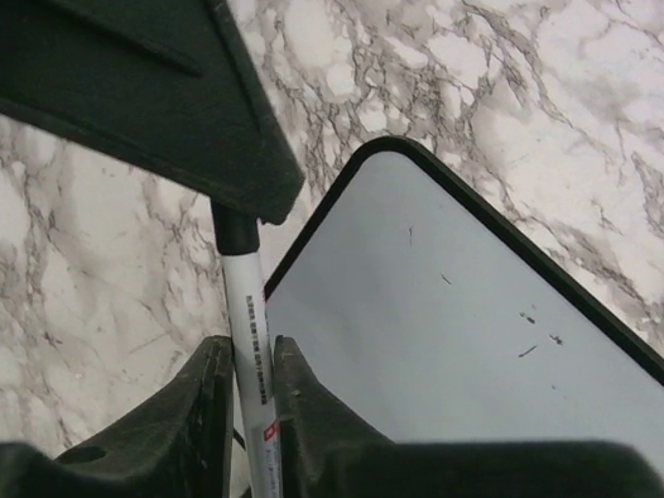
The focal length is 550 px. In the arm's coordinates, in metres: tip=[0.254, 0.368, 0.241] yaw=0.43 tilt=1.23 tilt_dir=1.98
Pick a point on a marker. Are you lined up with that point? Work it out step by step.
Marker: pixel (245, 301)
Spot straight below the gripper: (254, 347)
Gap right in the image ≈ -0.002 m
Gap up in the image ≈ 0.008 m
Image right, in the arm's axes = (cos(yaw), sin(yaw)) = (cos(0.43), sin(0.43)) = (0.909, 0.417)
Image up, in the arm's axes = (-sin(yaw), cos(yaw)) = (-0.417, 0.909)
Move = gap right * image right + gap up * image up = -0.002 * (0.909, 0.417) + 0.008 * (-0.417, 0.909) = (-0.005, 0.006) m
New position = tip + move = (0.254, 0.368) + (-0.005, 0.006) = (0.249, 0.374) m
Length of the move = sqrt((-0.005)^2 + 0.006^2) = 0.008 m
Lined up (within 0.02 m)? 0.008 < 0.02, so yes
